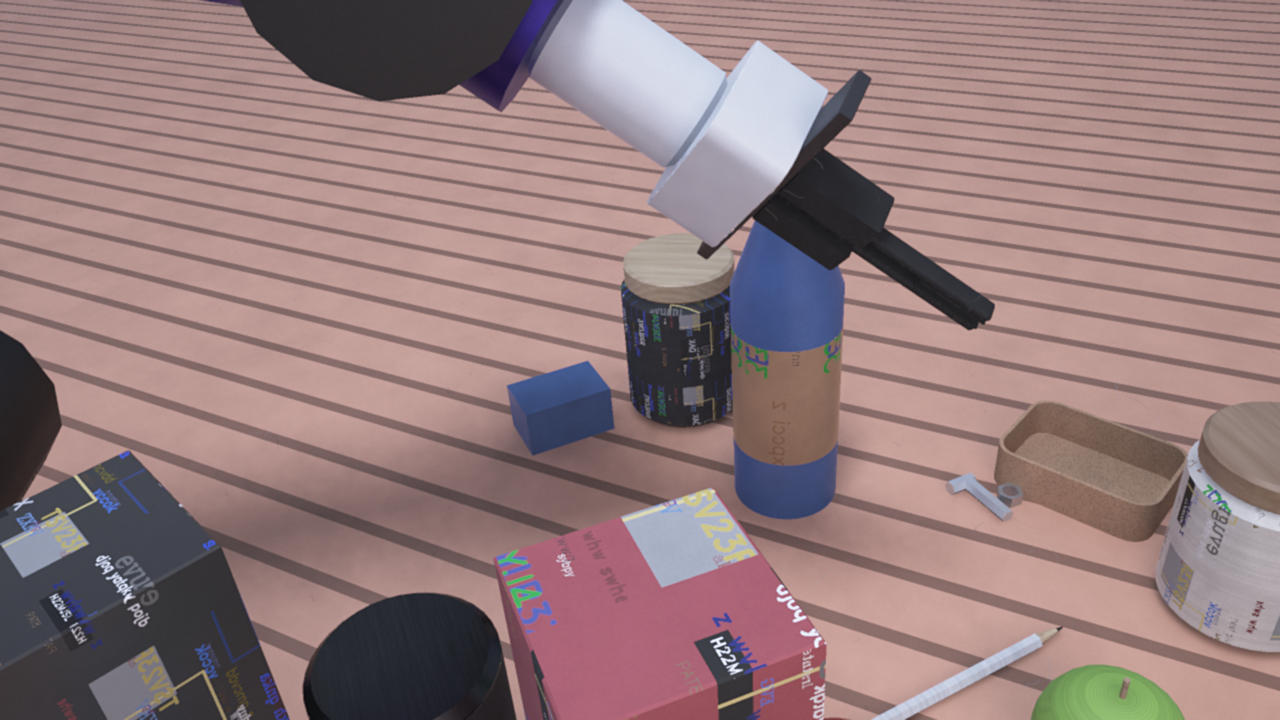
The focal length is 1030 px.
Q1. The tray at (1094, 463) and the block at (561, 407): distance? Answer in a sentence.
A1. From the tray at (1094, 463) to the block at (561, 407) it is 12.7 inches.

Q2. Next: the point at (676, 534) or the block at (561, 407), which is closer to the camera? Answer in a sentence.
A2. Weighing the point at (676, 534) against the block at (561, 407) for camera distance, the nearer is the point at (676, 534).

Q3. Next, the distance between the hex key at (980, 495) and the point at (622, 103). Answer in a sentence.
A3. The 3D distance between the hex key at (980, 495) and the point at (622, 103) comes to 13.2 inches.

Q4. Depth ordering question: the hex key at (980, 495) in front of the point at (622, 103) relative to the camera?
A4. no

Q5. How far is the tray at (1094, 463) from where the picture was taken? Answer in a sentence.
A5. The tray at (1094, 463) sits 24.0 inches from the camera.

